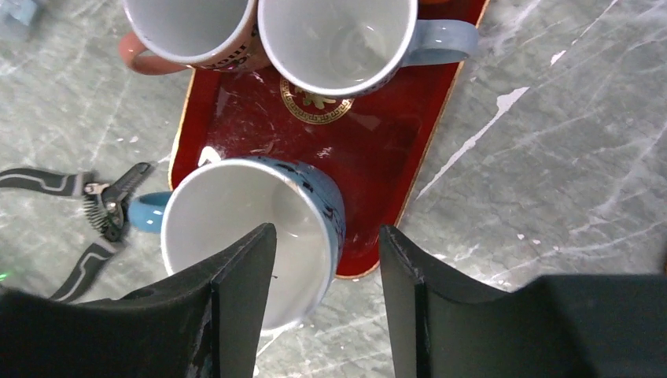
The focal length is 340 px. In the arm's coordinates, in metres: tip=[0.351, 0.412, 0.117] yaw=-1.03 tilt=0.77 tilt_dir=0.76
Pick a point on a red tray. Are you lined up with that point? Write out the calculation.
Red tray: at (251, 116)
Going straight down, the gripper lands at: (326, 230)
Gap right in the image ~ -0.081 m
Gap up in the image ~ 0.058 m
Image right, in the arm's axes = (cos(yaw), sin(yaw)) = (cos(-1.03), sin(-1.03)) = (0.515, -0.857)
Image up, in the arm's axes = (-sin(yaw), cos(yaw)) = (0.857, 0.515)
Move = gap right * image right + gap up * image up = -0.081 * (0.515, -0.857) + 0.058 * (0.857, 0.515) = (0.008, 0.099) m
Goal = tip + move = (0.351, 0.412) + (0.008, 0.099) = (0.359, 0.511) m
Distance to move = sqrt(0.008**2 + 0.099**2) = 0.099 m
Lined up (within 0.02 m)? 0.099 >= 0.02, so no
